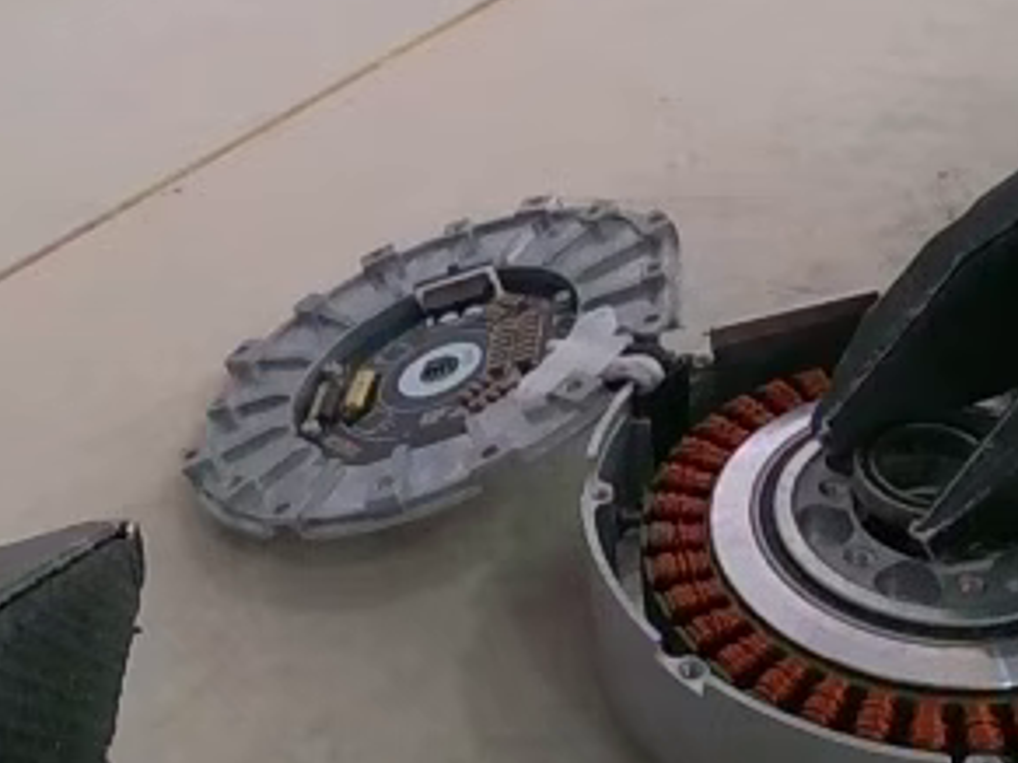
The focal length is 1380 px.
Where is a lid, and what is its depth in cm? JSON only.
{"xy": [474, 344], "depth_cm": 23.2}
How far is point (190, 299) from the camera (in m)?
0.278
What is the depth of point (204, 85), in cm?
36.1
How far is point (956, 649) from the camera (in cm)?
15.9
